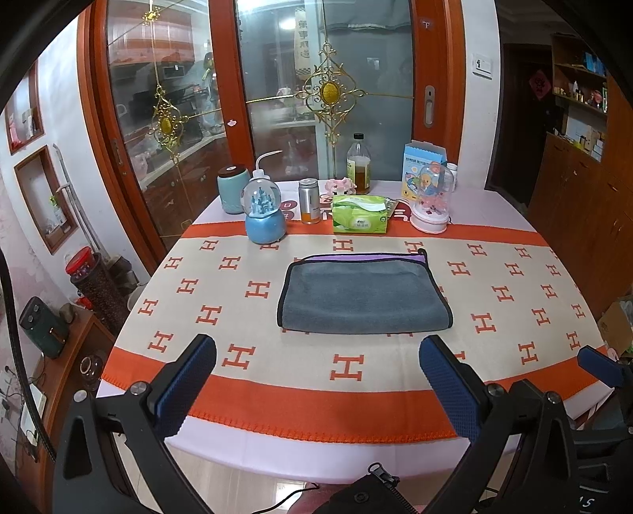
Would you say the pink dome toy at <431, 198> or the teal cup at <230, 189> is farther from the camera?
1) the pink dome toy 2) the teal cup
2)
Kindly provide the distance between the green tissue pack at <360, 214> and the spot at <243, 235>.
1) 20.4 cm 2) 8.9 cm 3) 30.9 cm 4) 13.5 cm
3)
the depth at the green tissue pack at <360, 214>?
1) 36.4 cm 2) 56.1 cm 3) 15.4 cm 4) 23.7 cm
2)
Is the spot at <435, 129> less than 32 cm from the camera?
1) No 2) Yes
1)
Okay, the spot at <395, 416> versus the spot at <353, 88>: which one's closer to the camera?
1) the spot at <353, 88> 2) the spot at <395, 416>
2)
